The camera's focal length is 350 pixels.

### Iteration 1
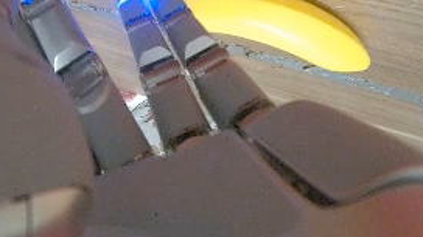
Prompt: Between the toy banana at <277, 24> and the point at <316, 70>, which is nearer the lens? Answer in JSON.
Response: {"estimate": "toy banana at <277, 24>"}

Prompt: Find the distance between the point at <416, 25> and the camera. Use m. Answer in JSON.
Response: {"estimate_m": 0.279}

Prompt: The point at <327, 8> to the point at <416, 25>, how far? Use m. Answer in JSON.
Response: {"estimate_m": 0.058}

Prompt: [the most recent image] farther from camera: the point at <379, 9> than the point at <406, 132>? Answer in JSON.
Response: {"estimate": false}

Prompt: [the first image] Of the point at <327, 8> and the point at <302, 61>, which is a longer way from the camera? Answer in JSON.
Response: {"estimate": "point at <302, 61>"}


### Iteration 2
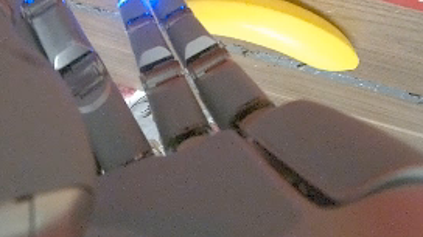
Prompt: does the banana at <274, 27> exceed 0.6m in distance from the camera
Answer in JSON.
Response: {"estimate": false}

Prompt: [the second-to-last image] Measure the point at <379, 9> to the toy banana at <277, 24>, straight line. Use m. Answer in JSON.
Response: {"estimate_m": 0.068}

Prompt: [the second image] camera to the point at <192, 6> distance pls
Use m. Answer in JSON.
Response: {"estimate_m": 0.280}

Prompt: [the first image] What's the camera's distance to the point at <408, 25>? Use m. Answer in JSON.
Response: {"estimate_m": 0.281}

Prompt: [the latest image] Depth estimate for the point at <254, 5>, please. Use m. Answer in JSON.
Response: {"estimate_m": 0.270}

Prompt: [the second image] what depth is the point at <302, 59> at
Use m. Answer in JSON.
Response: {"estimate_m": 0.310}

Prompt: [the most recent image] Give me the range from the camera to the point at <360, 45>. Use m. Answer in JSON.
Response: {"estimate_m": 0.333}

